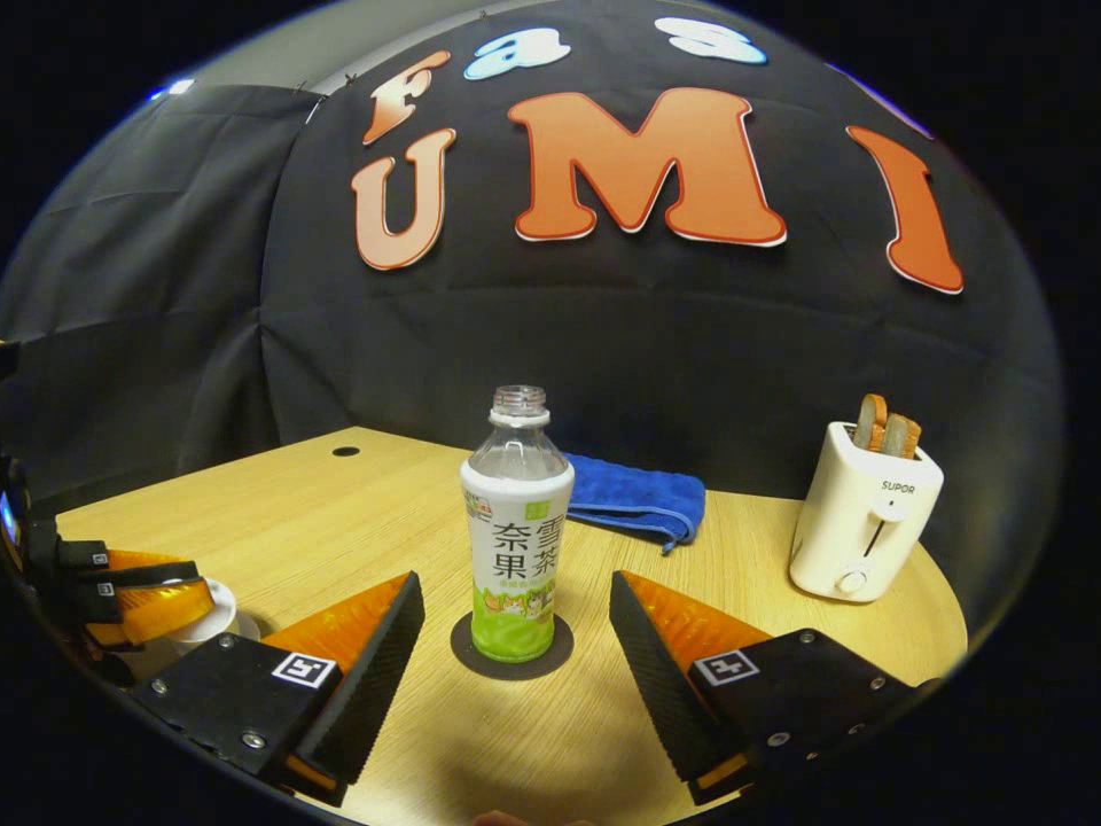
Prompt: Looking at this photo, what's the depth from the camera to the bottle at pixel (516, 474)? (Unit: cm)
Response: Approximately 15.4 cm

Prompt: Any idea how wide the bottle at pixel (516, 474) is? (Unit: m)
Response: Approximately 0.043 m

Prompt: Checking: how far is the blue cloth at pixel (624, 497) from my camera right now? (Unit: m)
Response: Approximately 0.390 m

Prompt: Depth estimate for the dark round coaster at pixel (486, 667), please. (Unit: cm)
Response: Approximately 20.0 cm

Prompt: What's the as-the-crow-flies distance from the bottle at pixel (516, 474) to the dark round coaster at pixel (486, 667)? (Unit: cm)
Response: Approximately 17.2 cm

